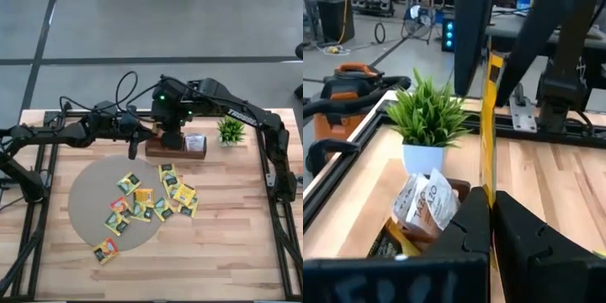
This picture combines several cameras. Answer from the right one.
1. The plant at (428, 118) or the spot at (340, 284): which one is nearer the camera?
The spot at (340, 284)
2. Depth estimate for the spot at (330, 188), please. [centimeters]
40.7 cm
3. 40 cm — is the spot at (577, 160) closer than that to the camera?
No
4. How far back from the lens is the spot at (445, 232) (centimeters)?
7.0 cm
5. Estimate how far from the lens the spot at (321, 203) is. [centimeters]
39.0 cm
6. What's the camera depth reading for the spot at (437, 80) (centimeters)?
305.1 cm
